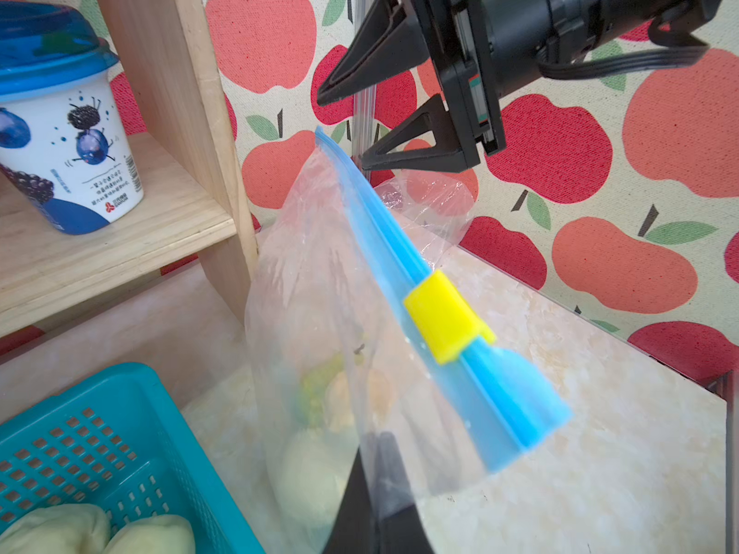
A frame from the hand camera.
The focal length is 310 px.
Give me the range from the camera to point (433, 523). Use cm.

30.1

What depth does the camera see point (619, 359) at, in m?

0.437

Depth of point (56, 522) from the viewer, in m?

0.238

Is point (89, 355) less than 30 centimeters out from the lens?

no

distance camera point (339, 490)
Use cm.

27.5

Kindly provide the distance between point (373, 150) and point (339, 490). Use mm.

268

